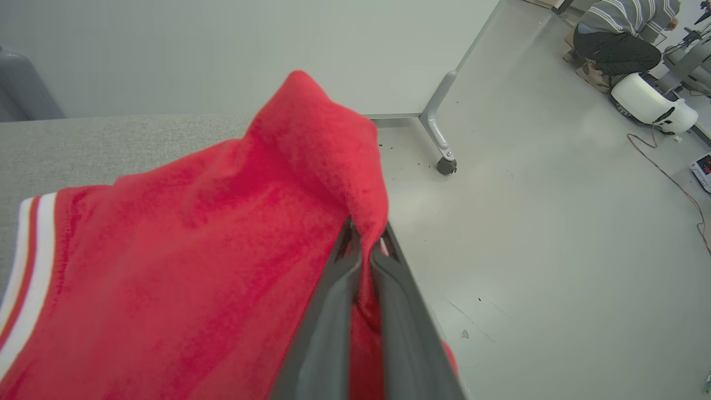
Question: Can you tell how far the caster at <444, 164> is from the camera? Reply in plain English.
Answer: Looking through the camera, the caster at <444, 164> is about 83.6cm away.

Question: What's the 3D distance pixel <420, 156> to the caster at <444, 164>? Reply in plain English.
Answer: Taking depth into account, pixel <420, 156> and the caster at <444, 164> are 8.9cm apart.

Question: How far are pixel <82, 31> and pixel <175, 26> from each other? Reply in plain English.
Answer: Pixel <82, 31> and pixel <175, 26> are 12.5cm apart.

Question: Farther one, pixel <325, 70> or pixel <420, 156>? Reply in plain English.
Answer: Of pixel <325, 70> and pixel <420, 156>, the more remote from the camera is pixel <420, 156>.

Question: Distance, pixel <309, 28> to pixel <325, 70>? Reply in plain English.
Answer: Pixel <309, 28> and pixel <325, 70> are 9.7cm apart.

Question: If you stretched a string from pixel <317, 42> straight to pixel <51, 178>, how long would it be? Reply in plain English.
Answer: The actual distance between pixel <317, 42> and pixel <51, 178> is close to 45.4cm.

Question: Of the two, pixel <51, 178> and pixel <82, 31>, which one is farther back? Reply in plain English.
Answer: Comparing pixel <82, 31> and pixel <51, 178>, the more distant object is pixel <82, 31>.

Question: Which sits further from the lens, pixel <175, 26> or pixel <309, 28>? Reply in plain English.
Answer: Of pixel <309, 28> and pixel <175, 26>, the one with the larger depth is pixel <309, 28>.

